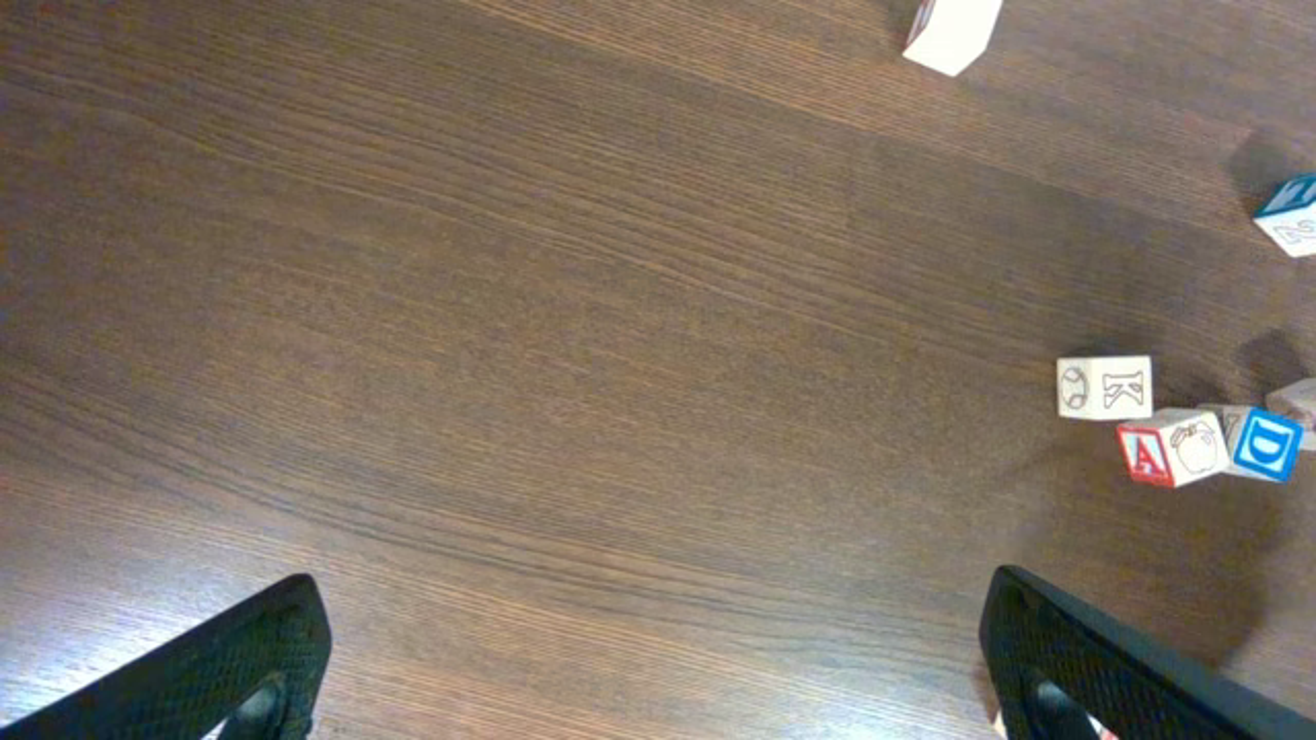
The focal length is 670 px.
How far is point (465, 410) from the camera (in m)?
0.33
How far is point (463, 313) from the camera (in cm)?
33.0
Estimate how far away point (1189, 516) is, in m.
0.35
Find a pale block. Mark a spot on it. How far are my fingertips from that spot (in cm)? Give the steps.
Where the fingertips would meet: pixel (653, 607), depth ≈ 9.5 cm
Pale block: pixel (1173, 442), depth ≈ 32.2 cm
Ahead = object depth − fingertip depth = 32.2 − 9.5 = 22.7 cm
Right of the fingertips ≈ 25.1 cm
Down from the fingertips ≈ 0.1 cm
Straight-line distance = √(ahead² + right² + down²) = √(22.7² + 25.1² + 0.1²) = 33.8 cm
